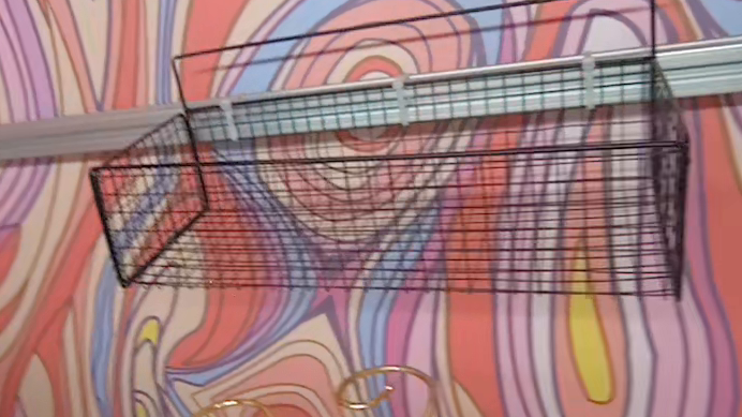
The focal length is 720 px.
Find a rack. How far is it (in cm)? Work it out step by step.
Location: (464, 148)
Edge pixels: (148, 132), (687, 141)
Apparent span = sqrt((687 - 148)^2 + (141 - 132)^2) = 539 px
Actual span ≈ 44.9 cm
Depth = focal length * actual span / apparent span = 720 * 44.9 / 539 = 60.0 cm
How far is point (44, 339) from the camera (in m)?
0.849
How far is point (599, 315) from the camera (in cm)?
61.0
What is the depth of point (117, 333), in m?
0.807
